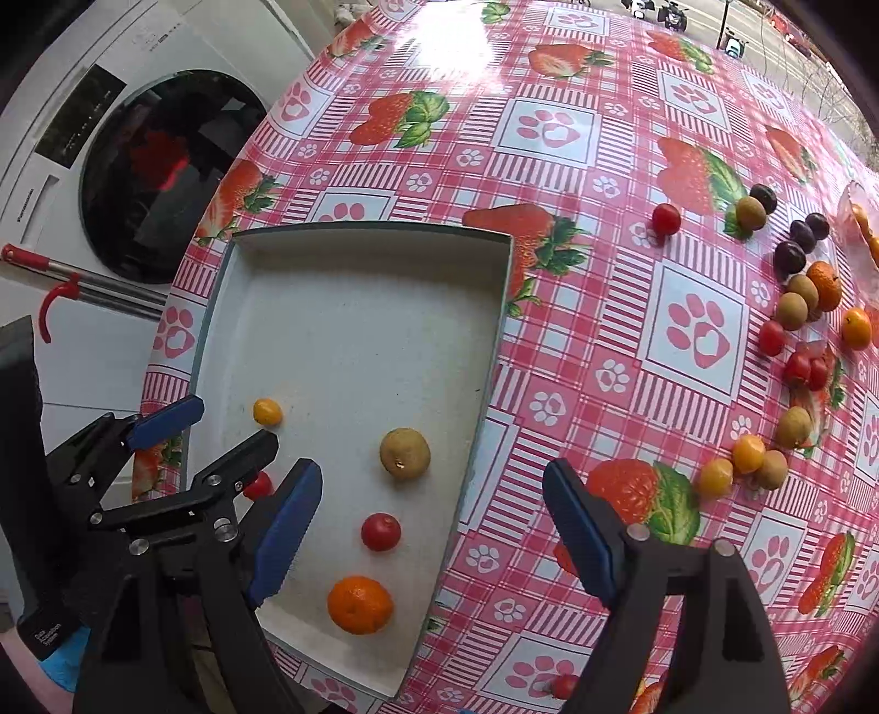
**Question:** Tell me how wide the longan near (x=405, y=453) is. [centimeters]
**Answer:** roughly 2.6 cm

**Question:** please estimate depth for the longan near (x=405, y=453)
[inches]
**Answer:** 6.5 in, roughly.

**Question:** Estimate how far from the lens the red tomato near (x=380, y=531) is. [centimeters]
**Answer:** 17.0 cm or so.

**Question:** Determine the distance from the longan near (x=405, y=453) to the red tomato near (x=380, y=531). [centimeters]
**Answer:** Approximately 4.9 cm.

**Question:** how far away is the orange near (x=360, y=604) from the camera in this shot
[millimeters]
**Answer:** Around 156 mm.

